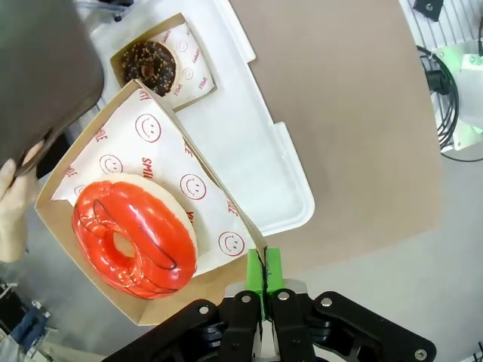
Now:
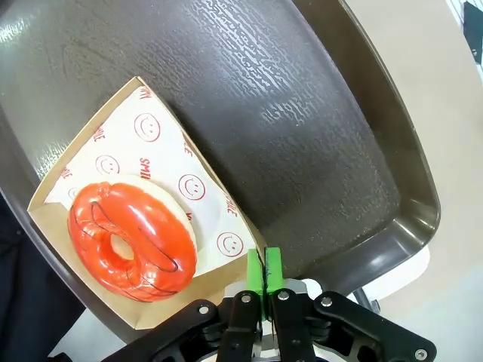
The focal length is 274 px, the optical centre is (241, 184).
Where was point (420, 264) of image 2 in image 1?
[303, 209]
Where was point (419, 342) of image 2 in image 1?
on the gripper
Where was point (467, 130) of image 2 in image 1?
[377, 67]
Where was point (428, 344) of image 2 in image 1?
on the gripper
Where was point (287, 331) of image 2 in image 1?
on the gripper
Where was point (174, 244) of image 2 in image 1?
moved
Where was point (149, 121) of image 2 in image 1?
moved
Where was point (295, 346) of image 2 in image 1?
on the gripper
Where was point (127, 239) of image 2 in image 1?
moved
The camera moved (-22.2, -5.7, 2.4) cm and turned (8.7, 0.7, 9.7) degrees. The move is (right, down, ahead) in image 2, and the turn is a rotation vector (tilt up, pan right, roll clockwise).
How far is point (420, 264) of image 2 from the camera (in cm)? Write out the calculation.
Same point in image 1: (303, 209)
Lens distortion: too large to triangulate
Depth by eye ~ 41.4 cm
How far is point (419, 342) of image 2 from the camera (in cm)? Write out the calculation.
Same point in image 1: it moves with the camera, so can't triangulate
Depth by eye ~ 6.6 cm
